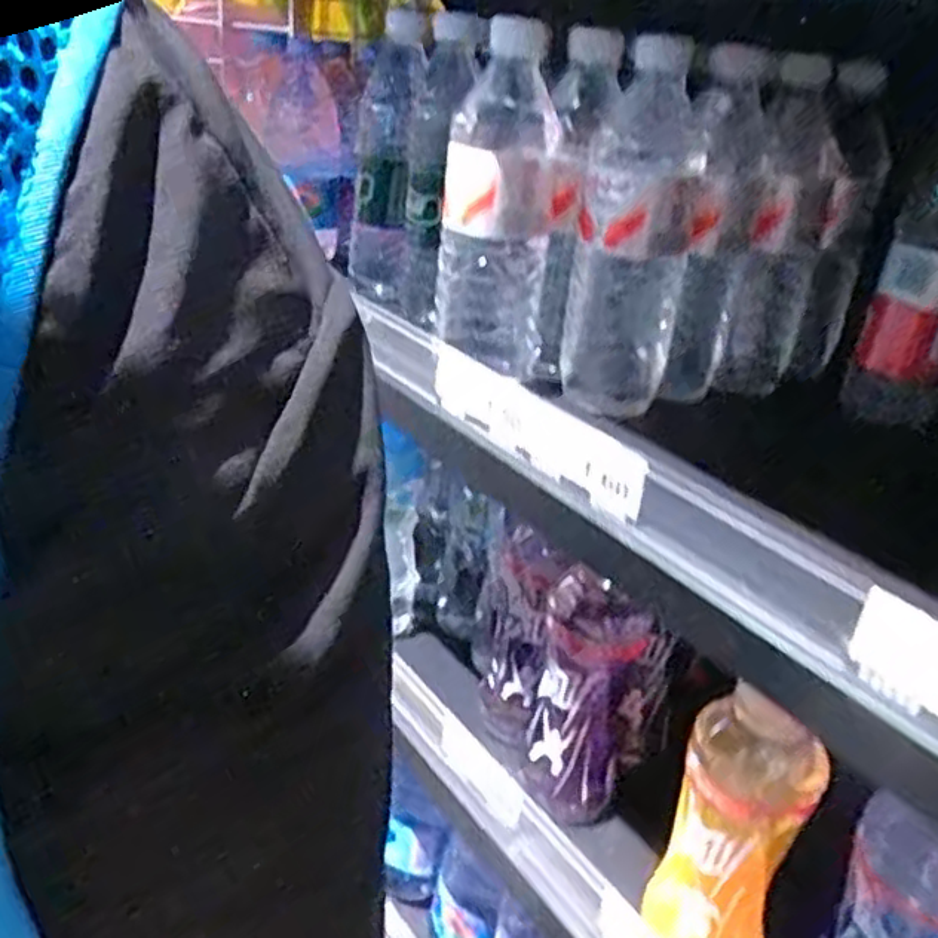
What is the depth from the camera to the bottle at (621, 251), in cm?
55.9
